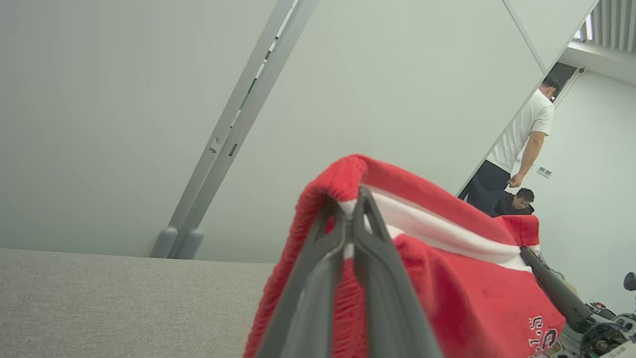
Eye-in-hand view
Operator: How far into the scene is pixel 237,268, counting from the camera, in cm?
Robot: 57.7
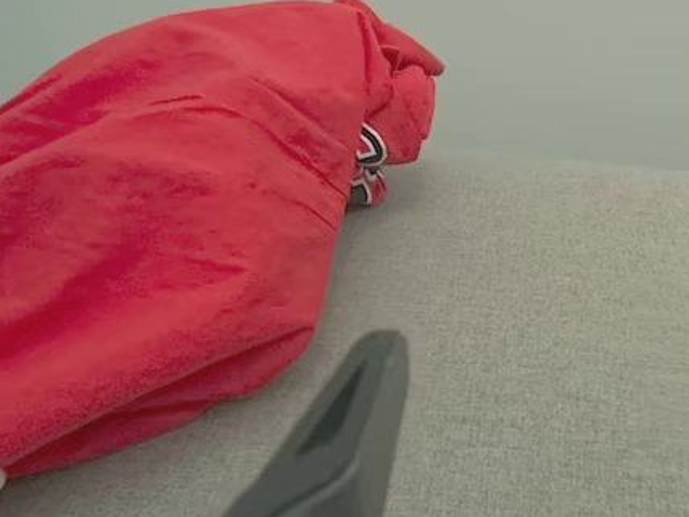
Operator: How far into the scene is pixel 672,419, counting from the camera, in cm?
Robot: 26.6
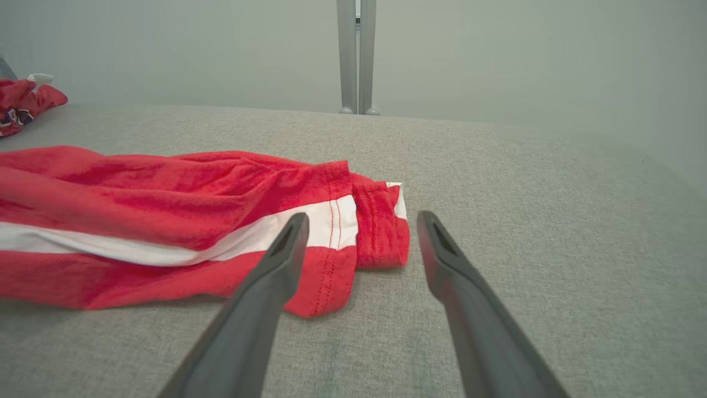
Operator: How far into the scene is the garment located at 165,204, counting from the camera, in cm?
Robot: 17.0
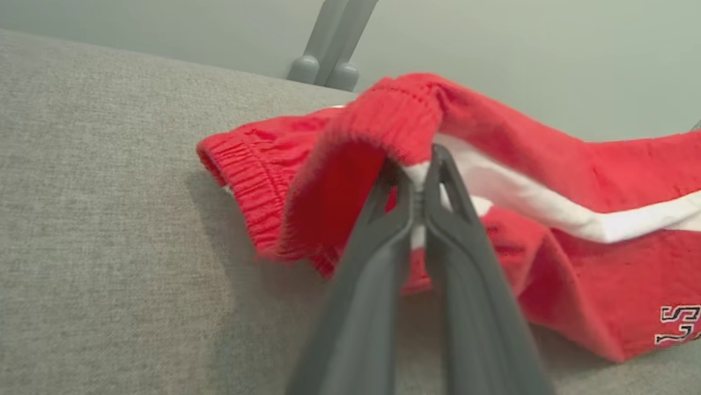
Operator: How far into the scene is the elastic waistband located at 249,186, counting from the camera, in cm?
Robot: 18.0
